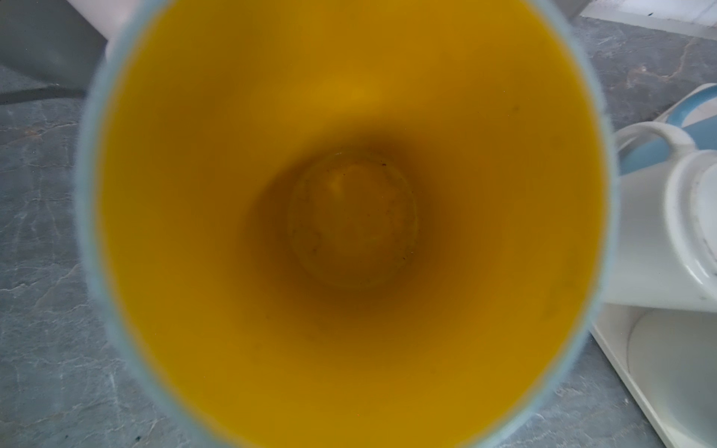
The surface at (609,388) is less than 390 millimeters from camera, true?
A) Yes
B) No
A)
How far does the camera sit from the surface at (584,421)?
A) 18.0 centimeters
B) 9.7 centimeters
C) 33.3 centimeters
A)
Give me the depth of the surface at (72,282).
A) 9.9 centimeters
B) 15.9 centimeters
B)
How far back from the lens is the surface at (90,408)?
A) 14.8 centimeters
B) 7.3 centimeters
A)
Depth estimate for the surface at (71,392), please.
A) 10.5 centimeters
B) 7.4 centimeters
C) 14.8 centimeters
C)
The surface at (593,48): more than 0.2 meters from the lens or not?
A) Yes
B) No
A)
